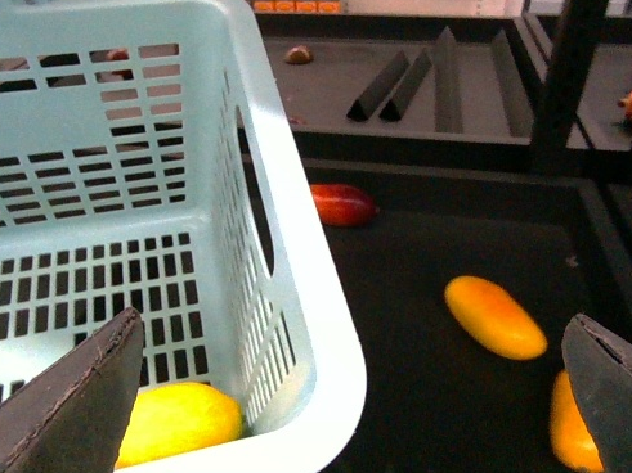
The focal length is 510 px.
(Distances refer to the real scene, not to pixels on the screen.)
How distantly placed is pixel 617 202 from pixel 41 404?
0.793 metres

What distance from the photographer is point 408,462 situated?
0.468 metres

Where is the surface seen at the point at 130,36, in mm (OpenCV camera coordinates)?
(-114, -124, 309)

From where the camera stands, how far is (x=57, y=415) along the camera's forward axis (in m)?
0.071

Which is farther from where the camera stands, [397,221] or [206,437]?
[397,221]

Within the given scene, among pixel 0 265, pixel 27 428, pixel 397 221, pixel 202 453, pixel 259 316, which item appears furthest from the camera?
pixel 397 221

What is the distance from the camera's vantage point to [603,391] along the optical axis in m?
0.090

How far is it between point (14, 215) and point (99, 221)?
6.2 centimetres

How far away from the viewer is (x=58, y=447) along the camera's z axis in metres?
0.073

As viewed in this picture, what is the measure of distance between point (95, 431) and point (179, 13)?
11.20 inches

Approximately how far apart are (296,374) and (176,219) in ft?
0.851

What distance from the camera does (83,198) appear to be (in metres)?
0.397

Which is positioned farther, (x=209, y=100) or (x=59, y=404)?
(x=209, y=100)

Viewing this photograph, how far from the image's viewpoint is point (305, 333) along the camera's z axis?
0.196 meters

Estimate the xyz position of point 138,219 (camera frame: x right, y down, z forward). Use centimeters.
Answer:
(-14.9, -1.5, 42.9)

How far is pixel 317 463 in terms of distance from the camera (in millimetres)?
160

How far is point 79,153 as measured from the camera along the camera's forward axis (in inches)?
15.00

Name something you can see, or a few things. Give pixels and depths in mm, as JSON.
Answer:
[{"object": "orange-yellow mango", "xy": [493, 315], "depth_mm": 568}, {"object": "red-blushed mango", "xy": [345, 206], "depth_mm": 635}]
